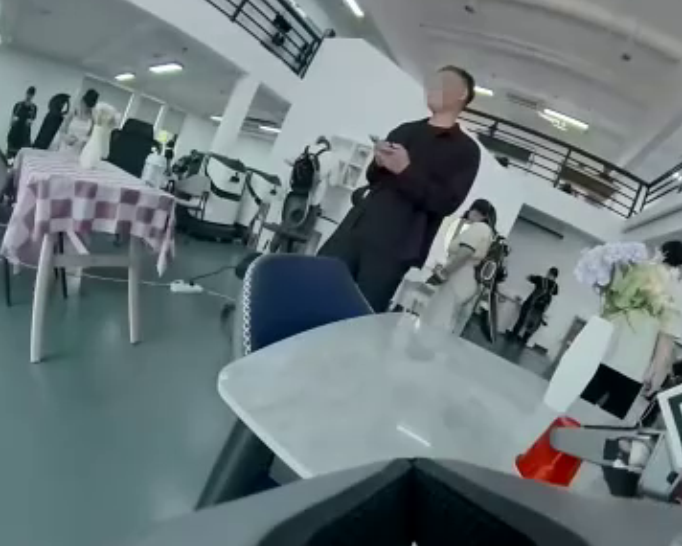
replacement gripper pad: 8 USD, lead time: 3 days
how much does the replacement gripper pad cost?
The replacement gripper pad costs 8 USD.

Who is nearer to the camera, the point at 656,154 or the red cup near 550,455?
The red cup near 550,455

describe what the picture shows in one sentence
A tilted view of a large bright room where a person in dark clothes stands behind a blue chair and a pale table, with a checkered tablecloth on another table and more people in the background.

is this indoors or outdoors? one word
Indoors

